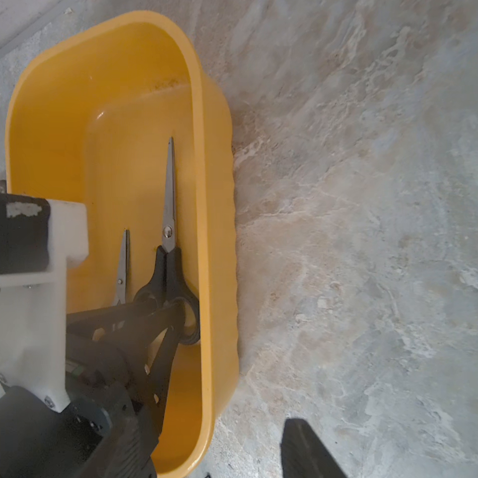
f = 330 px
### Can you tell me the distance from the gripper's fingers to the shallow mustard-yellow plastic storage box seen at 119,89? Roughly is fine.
10 in.

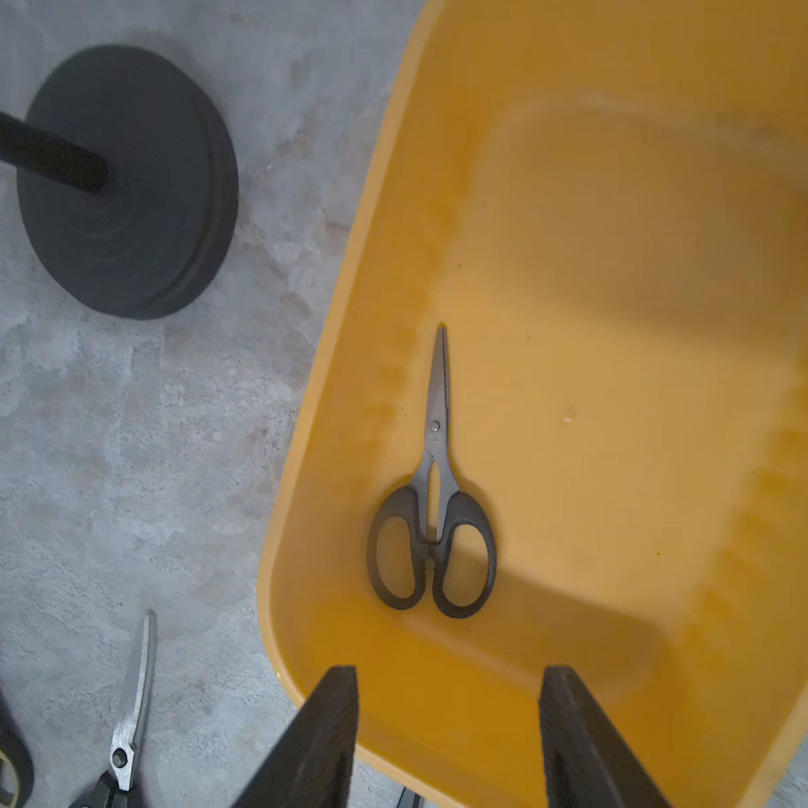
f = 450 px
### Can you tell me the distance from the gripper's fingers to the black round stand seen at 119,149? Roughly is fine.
10 in.

